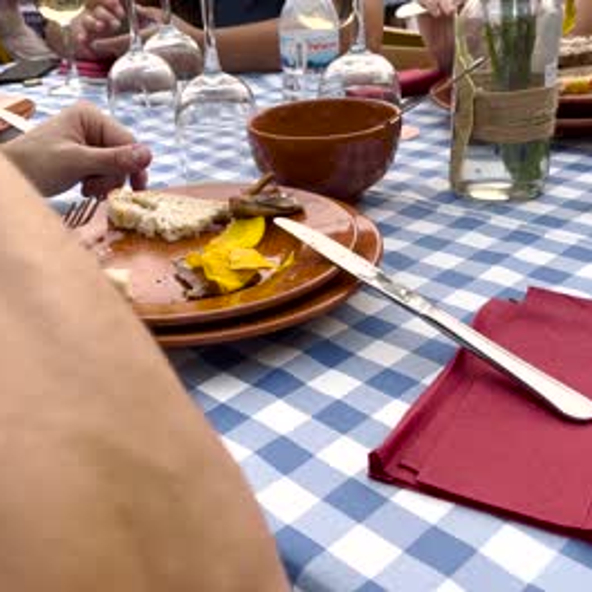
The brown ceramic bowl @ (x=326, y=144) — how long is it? About 0.5 ft.
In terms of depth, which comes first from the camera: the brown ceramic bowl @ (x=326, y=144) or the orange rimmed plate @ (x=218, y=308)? The orange rimmed plate.
